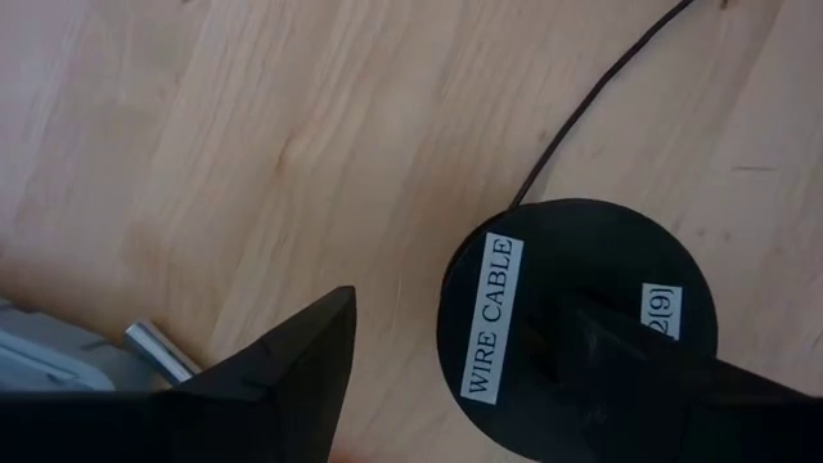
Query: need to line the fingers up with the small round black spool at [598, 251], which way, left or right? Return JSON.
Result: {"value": "right"}
